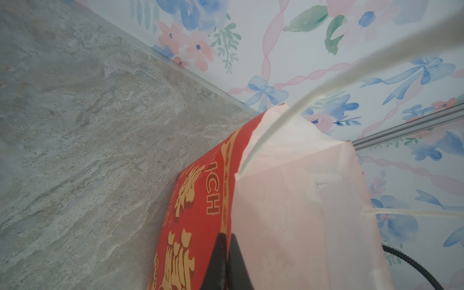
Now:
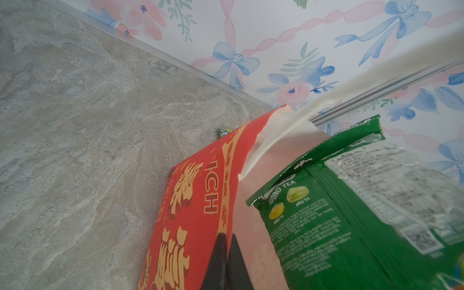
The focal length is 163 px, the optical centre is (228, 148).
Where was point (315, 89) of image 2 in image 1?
[337, 122]
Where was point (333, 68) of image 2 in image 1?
[357, 105]
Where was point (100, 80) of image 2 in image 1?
[159, 101]
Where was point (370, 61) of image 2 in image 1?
[394, 102]
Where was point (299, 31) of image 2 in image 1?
[328, 72]
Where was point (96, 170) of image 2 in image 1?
[150, 177]
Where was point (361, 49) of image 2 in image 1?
[385, 91]
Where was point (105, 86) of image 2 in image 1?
[162, 106]
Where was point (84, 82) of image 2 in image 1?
[148, 102]
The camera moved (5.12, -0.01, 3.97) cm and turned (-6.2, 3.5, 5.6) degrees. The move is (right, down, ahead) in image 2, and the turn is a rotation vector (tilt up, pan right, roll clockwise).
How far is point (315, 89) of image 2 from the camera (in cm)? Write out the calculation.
Match in image 1: (337, 122)
Lens distortion: small
Corrected for the turn = (337, 122) rotated by (6.2, -3.5, -5.6) degrees = (322, 95)
Parallax in x = 322 - 315 = 7 px, too small to triangulate
Depth by eye: about 59.8 cm
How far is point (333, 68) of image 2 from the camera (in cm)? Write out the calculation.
Match in image 1: (357, 105)
Lens distortion: small
Corrected for the turn = (357, 105) rotated by (6.2, -3.5, -5.6) degrees = (341, 76)
Parallax in x = 341 - 333 = 8 px, too small to triangulate
Depth by eye: about 51.8 cm
